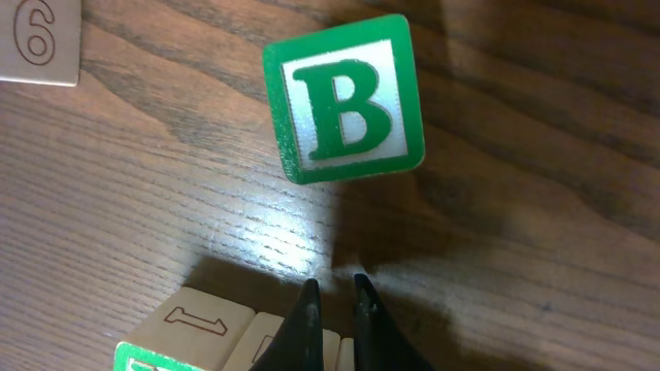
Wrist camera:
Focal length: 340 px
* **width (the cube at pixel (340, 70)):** 3.0 cm
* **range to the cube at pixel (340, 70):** 6.7 cm
